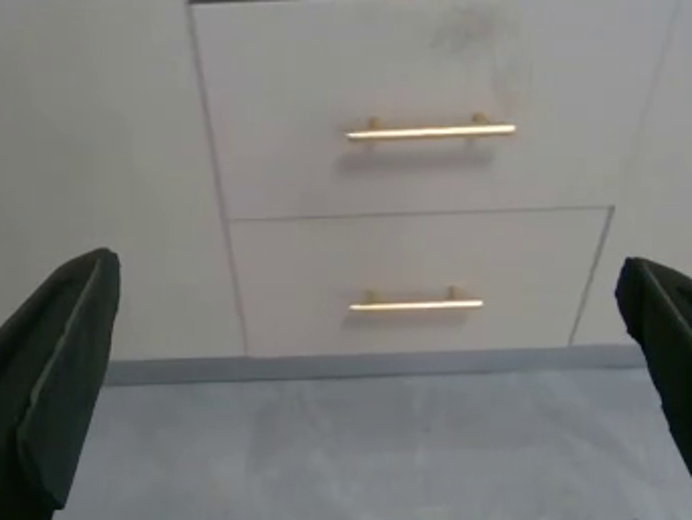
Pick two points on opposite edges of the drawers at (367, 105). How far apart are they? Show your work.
Physical size ≈ 38.6 cm
Edges: (211, 112), (643, 95)
Size in the image = sqrt((643 - 211)^2 + (112 - 95)^2) = 432 px
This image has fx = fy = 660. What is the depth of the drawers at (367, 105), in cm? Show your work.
Depth = focal length * physical size / size in the image = 660 * 38.6 / 432 = 59.0 cm
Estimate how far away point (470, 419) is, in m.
0.830
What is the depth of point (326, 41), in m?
0.544
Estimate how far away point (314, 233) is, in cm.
68.2
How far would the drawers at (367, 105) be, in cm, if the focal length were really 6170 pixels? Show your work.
Depth = focal length * physical size / size in the image = 6170 * 38.6 / 432 = 551.3 cm
